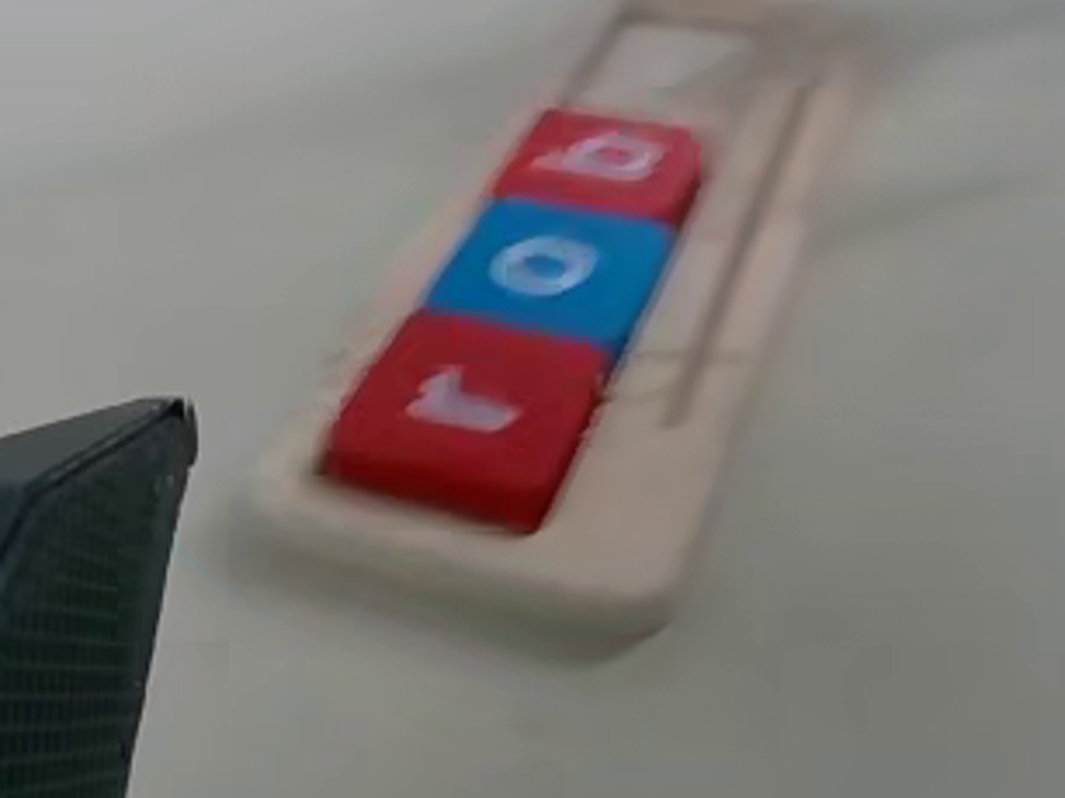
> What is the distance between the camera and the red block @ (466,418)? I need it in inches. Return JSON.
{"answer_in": 7.8}
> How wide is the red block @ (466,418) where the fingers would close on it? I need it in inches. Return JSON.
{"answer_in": 1.3}
